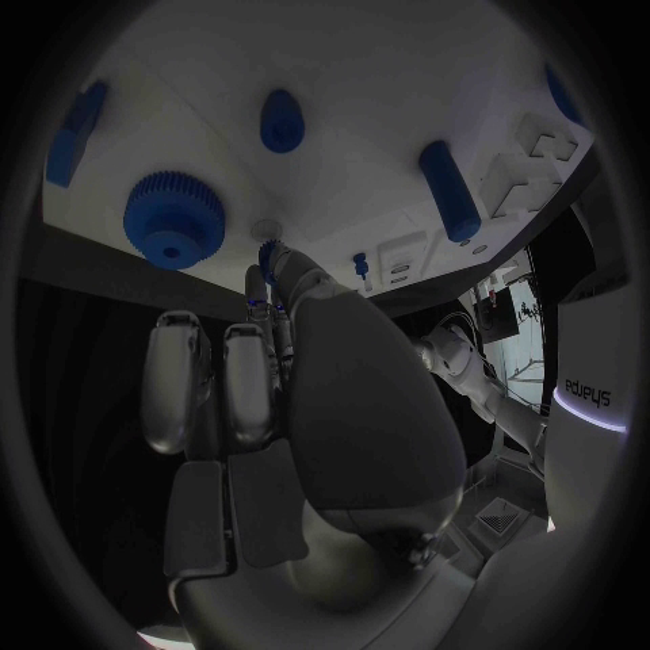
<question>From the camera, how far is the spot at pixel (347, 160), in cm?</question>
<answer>6.9 cm</answer>
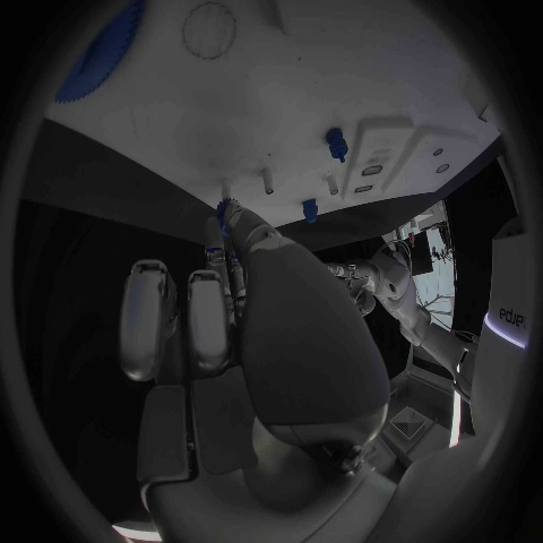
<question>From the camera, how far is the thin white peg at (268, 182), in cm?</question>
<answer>12.9 cm</answer>
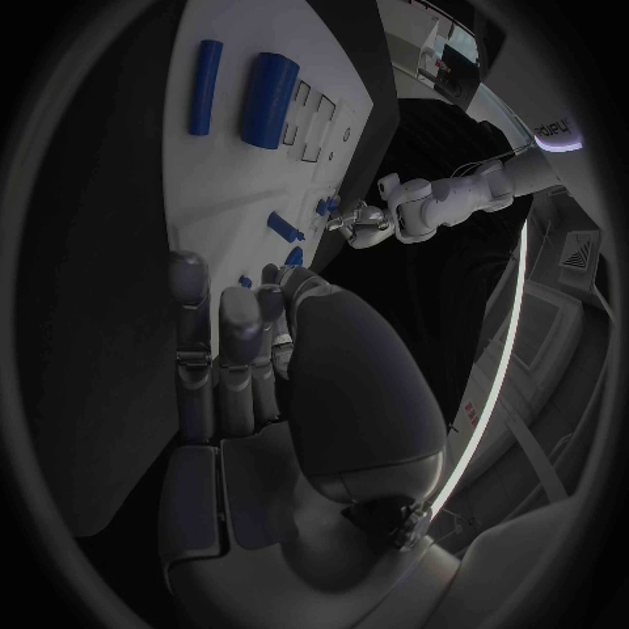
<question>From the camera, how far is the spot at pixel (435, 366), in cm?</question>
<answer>91.6 cm</answer>
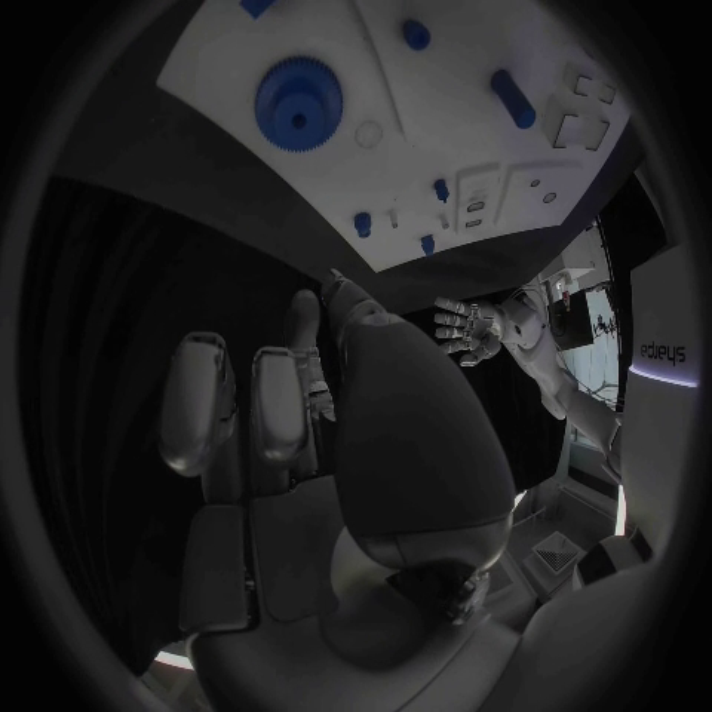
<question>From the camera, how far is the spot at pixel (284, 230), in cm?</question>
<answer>23.4 cm</answer>
